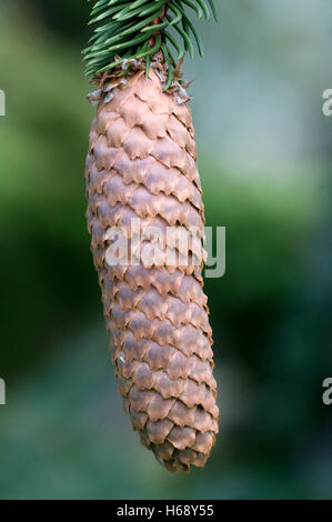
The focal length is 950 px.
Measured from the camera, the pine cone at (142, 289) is 31.1 centimetres away.
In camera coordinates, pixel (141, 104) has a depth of 31.0 centimetres.
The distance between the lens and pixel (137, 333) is 31.3 centimetres.
